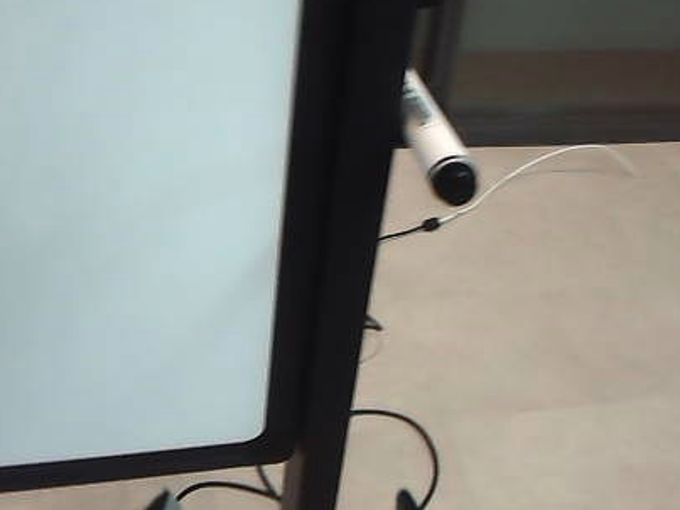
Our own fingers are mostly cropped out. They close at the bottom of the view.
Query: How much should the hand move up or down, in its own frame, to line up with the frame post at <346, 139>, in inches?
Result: Down by 1.6 in
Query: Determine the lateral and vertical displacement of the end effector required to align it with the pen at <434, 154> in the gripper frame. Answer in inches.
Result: Right by 1.2 in; down by 1.4 in
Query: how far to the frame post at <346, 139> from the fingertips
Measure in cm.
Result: Roughly 18.8 cm
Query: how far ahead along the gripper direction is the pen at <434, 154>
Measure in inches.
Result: Roughly 6.4 in
